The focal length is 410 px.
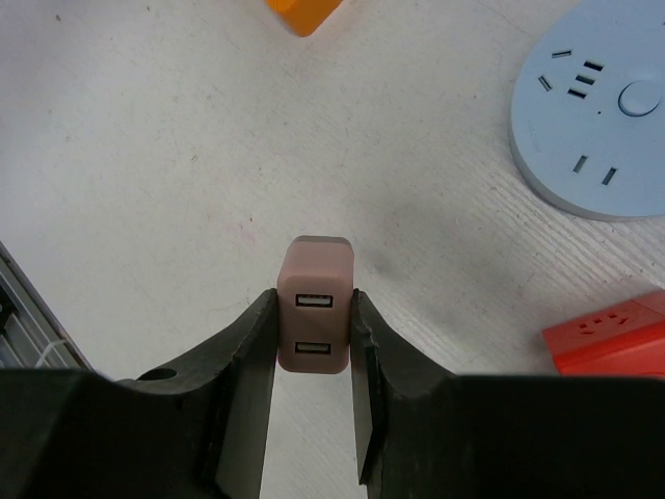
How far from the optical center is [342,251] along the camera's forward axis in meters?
0.152

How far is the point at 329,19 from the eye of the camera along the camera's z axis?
253mm

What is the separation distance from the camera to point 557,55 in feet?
0.593

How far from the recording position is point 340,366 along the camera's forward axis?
0.145 m

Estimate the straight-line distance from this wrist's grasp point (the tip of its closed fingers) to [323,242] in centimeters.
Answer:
2.4

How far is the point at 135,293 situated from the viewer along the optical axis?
32.5cm

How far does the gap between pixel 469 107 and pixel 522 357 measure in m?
0.138

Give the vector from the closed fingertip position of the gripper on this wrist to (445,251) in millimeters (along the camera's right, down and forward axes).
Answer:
(70, -19, 81)

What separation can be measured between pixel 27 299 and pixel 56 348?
0.189 ft

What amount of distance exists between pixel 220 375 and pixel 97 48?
36.8cm

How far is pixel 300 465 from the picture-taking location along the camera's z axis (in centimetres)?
27.1

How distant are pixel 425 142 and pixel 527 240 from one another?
7.8 cm

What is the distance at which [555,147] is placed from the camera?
0.598 feet

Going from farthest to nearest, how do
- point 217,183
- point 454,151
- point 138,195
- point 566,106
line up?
point 138,195
point 217,183
point 454,151
point 566,106

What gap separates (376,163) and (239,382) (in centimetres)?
18.9

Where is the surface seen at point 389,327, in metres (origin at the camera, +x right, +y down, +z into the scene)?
(0.015, 0.019, 0.107)

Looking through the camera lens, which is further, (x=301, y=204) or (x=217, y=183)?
(x=217, y=183)

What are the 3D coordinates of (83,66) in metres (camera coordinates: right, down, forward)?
(-0.211, -0.160, 0.340)

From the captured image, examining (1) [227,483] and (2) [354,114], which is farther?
(2) [354,114]

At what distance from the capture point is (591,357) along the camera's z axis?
15.5 cm

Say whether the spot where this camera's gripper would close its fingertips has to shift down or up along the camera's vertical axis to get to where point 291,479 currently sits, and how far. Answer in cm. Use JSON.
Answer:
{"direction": "down", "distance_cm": 13.6}

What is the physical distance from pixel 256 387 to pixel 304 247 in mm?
67

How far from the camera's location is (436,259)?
0.763 feet

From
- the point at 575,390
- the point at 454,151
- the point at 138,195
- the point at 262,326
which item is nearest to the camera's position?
the point at 575,390

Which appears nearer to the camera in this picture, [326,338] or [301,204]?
[326,338]

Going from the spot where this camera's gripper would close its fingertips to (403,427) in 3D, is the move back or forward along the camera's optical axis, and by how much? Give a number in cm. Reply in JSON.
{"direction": "back", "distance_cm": 10.0}

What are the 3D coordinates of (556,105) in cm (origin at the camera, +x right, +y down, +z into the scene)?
(10.1, -6.8, 18.1)
